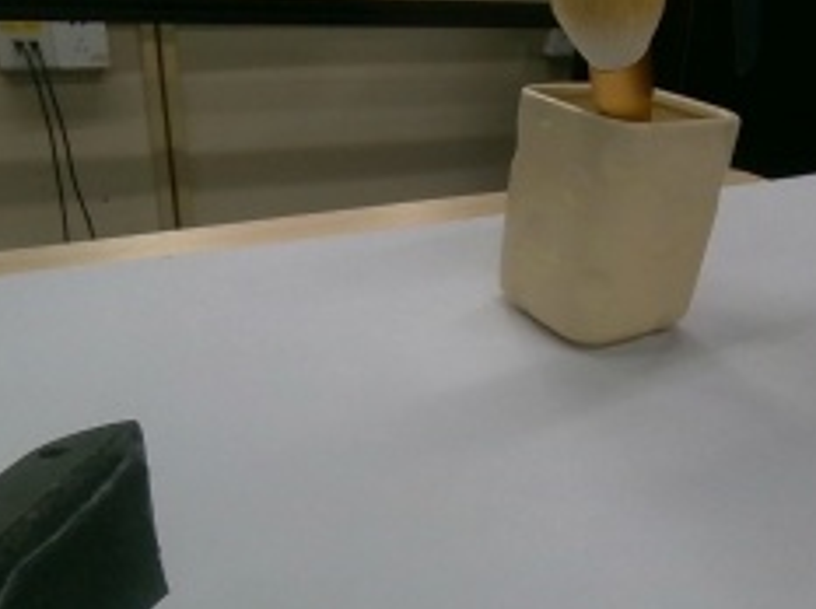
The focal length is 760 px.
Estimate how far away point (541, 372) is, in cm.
34.8
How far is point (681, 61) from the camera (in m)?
1.291
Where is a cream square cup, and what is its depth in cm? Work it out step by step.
Position in the image: (611, 215)
Edges: (597, 343), (627, 125)
Size in pixels = √((627 - 597)² + (343 - 125)²) = 220 px
Actual size ≈ 10.1 cm
Distance = focal length × actual size / size in pixels = 760 × 10.1 / 220 = 34.9 cm
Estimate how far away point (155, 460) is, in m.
0.272
